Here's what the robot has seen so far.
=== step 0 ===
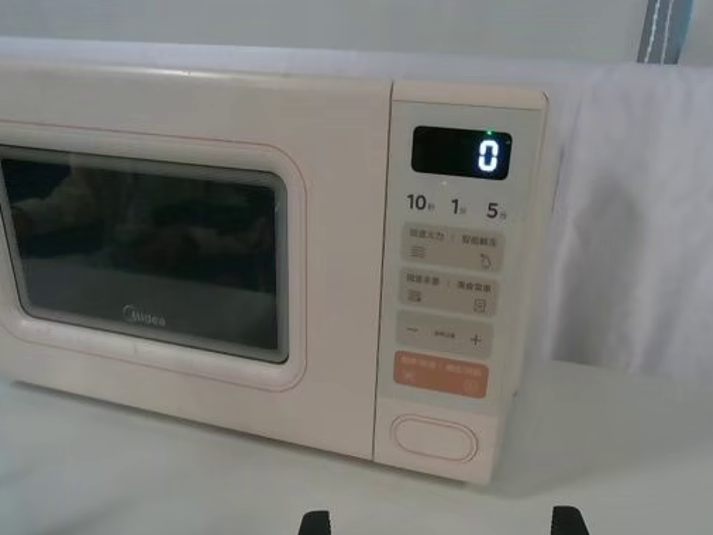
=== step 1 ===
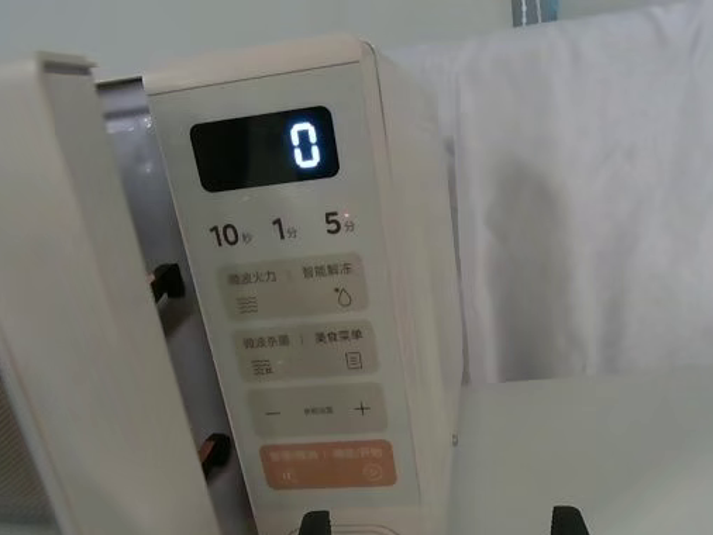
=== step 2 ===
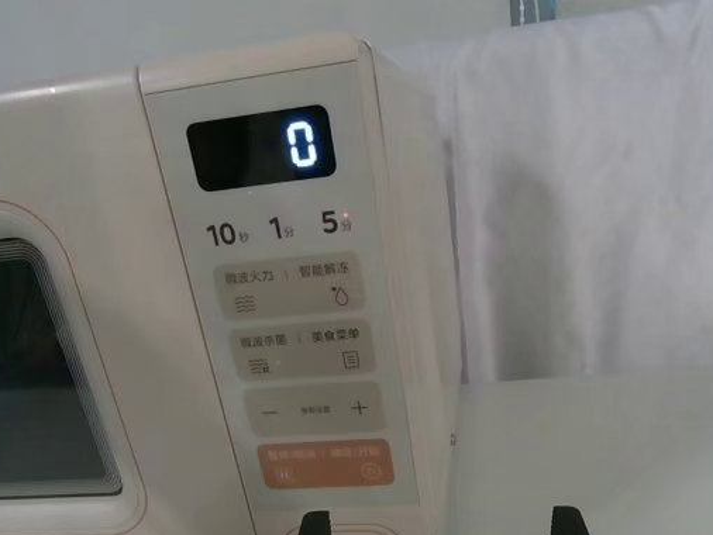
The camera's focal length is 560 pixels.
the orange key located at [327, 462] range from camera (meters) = 0.237
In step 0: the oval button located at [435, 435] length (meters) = 0.056
